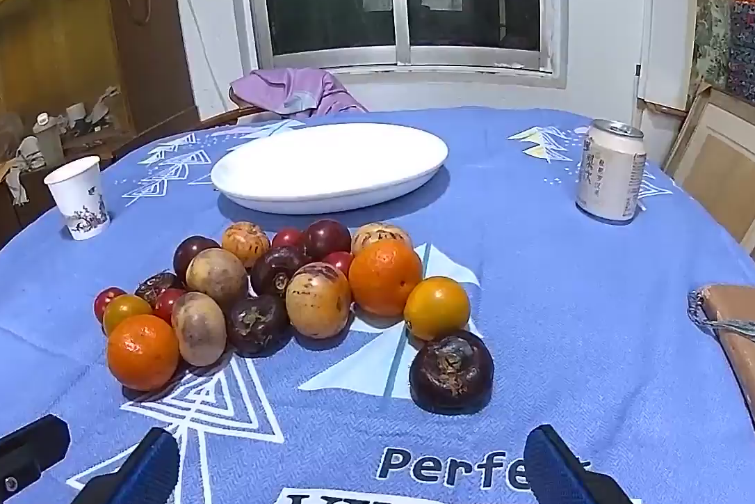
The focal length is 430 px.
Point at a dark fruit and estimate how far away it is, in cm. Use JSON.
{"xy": [452, 370], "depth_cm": 20.8}
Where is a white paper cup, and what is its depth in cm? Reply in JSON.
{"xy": [73, 185], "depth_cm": 38.8}
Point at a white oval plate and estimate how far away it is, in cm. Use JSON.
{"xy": [328, 166], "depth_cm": 48.9}
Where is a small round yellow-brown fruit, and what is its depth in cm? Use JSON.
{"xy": [243, 239], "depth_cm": 31.7}
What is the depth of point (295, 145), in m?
0.530
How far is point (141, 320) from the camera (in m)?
0.232
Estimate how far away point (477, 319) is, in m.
0.265
